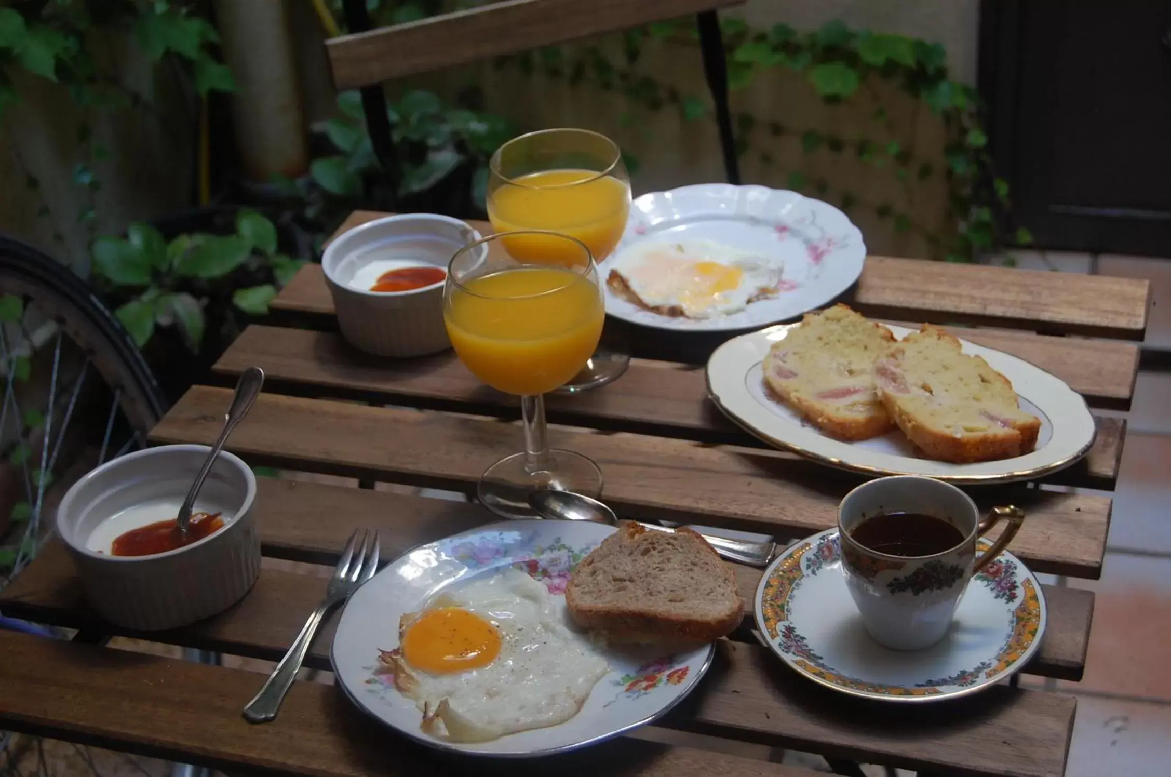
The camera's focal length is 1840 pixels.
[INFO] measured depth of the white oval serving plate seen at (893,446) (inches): 42
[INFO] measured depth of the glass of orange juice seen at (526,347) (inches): 40
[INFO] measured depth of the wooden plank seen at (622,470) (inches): 42
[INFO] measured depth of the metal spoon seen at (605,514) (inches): 41
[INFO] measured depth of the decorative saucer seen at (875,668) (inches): 36
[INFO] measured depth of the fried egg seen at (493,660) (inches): 36
